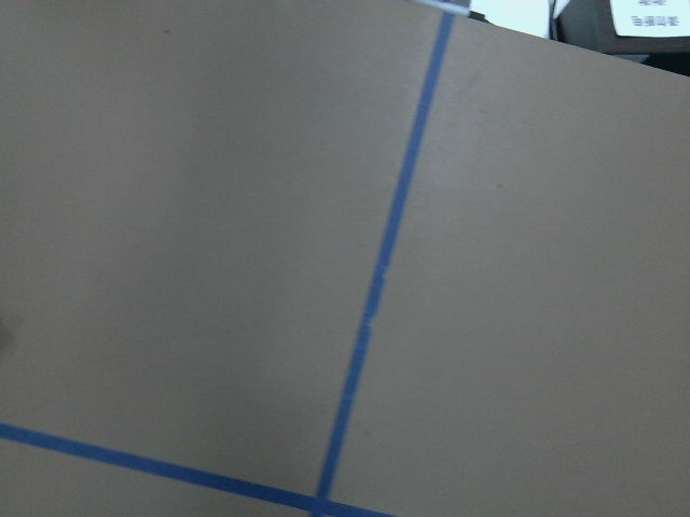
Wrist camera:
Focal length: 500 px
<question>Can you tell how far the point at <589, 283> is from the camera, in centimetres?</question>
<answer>About 38.9 centimetres from the camera.</answer>
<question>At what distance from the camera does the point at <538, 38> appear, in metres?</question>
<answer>I'd say 0.416 metres.</answer>
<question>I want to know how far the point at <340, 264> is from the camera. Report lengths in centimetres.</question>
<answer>37.9 centimetres from the camera.</answer>
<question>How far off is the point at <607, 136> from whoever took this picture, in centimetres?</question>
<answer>Around 40.6 centimetres.</answer>
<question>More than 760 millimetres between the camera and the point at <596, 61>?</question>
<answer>No.</answer>
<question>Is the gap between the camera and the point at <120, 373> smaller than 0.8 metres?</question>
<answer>Yes.</answer>
